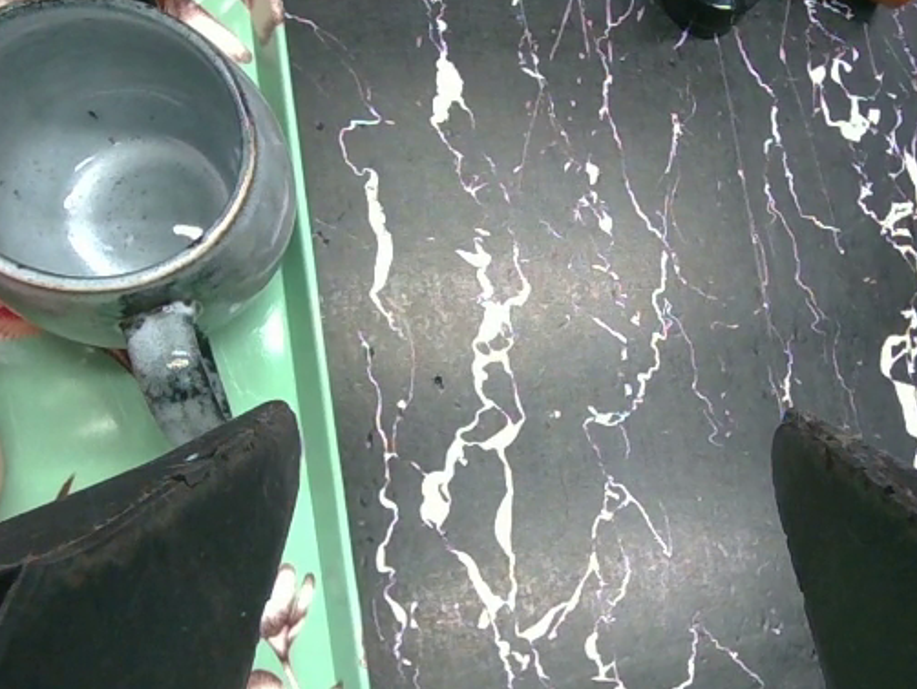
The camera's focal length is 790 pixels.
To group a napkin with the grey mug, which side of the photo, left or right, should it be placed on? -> Left.
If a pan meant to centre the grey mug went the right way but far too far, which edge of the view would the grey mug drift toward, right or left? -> Right.
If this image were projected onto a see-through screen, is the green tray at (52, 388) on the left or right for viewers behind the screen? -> Right.
